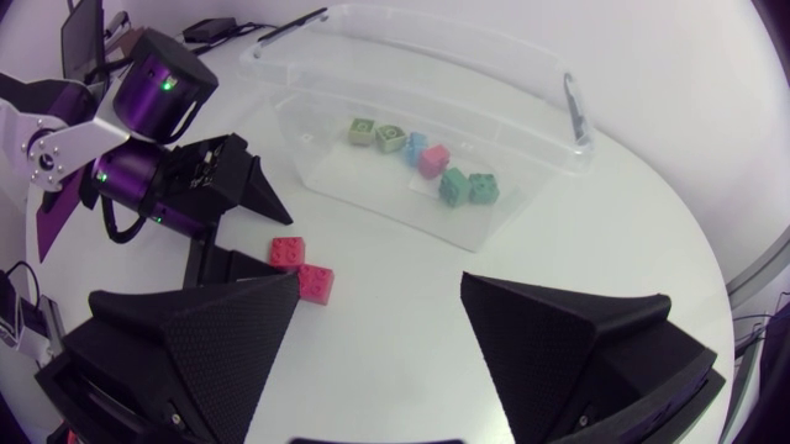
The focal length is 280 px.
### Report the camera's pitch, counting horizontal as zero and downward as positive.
About 57 deg.

